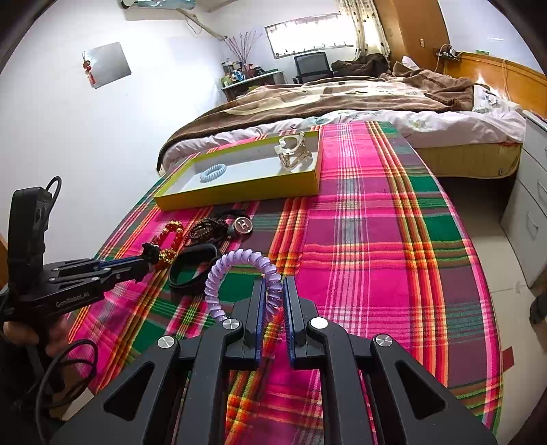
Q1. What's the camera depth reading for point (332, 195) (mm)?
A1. The camera is 241 millimetres from point (332, 195).

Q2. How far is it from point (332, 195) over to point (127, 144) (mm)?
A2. 1648 millimetres or so.

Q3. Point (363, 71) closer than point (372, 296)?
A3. no

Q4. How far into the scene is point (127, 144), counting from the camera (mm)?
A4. Depth: 1225 millimetres.

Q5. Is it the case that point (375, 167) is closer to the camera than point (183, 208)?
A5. yes

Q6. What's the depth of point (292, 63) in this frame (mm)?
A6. Approximately 2170 millimetres.

